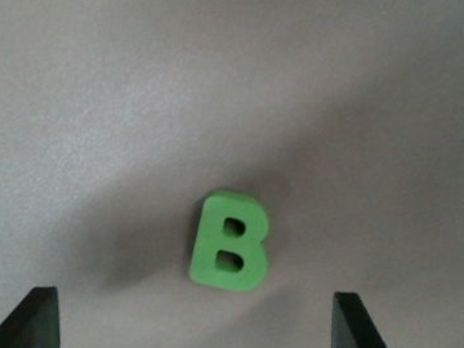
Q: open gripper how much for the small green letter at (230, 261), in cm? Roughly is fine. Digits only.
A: 2
